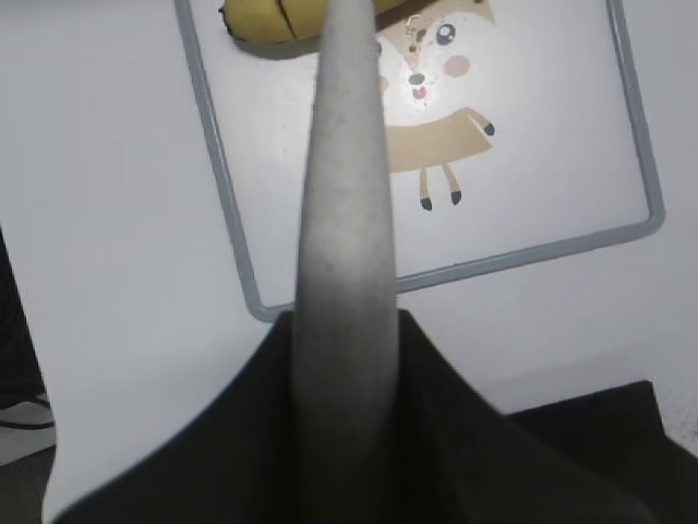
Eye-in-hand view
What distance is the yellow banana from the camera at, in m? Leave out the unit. 0.254
